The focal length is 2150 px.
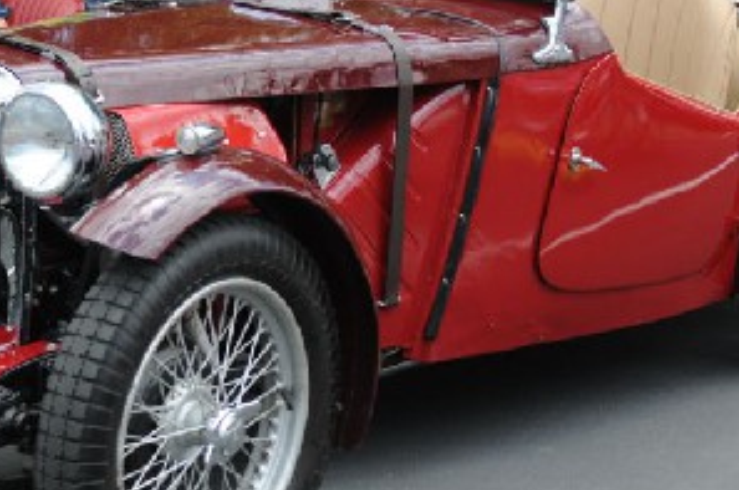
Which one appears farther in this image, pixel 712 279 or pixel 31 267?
pixel 712 279

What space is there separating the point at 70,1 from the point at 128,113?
2.53 metres

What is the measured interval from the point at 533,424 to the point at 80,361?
6.61 feet

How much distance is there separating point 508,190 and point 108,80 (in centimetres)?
110

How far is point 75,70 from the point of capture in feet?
14.4

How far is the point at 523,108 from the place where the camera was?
511 centimetres

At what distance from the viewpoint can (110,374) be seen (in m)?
3.91

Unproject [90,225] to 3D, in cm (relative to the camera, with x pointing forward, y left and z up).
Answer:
(398, 52, 4)

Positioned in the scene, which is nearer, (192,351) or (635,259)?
(192,351)

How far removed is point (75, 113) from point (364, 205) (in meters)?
0.98

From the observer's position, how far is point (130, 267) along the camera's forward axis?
4.02 meters

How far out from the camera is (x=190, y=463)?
429 centimetres

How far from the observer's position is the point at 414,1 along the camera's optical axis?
541 cm

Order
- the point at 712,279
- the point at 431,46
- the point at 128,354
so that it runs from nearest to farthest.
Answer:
1. the point at 128,354
2. the point at 431,46
3. the point at 712,279

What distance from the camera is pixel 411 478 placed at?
17.1 ft

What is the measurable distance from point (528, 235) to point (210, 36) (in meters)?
0.95

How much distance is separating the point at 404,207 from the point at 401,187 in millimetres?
56

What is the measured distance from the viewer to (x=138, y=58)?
4.54 m

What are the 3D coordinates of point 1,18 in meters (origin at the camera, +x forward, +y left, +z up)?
(7.03, 1.22, 0.75)

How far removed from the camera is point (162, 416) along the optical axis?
4237 millimetres

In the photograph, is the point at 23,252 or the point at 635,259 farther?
the point at 635,259

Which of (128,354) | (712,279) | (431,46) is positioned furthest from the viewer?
(712,279)

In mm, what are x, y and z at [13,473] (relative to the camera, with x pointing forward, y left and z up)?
(4183, 694, -447)
